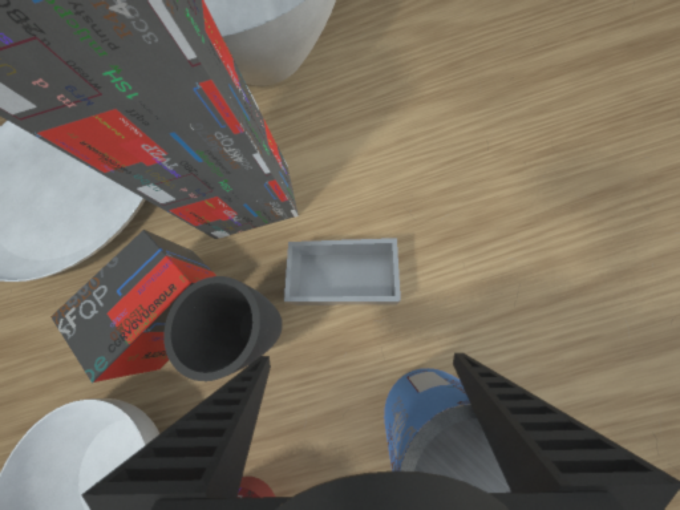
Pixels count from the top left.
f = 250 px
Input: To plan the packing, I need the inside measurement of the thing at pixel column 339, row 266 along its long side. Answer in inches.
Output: Approx. 3.4 inches
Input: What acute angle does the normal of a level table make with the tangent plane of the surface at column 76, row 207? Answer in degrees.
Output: Approx. 90°
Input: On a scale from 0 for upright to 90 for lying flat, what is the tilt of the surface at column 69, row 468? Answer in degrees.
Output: Approx. 50°
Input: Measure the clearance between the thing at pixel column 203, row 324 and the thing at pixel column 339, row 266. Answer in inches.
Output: Approx. 0.4 inches
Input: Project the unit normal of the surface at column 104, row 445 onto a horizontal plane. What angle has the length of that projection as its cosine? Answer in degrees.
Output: Approx. 90°
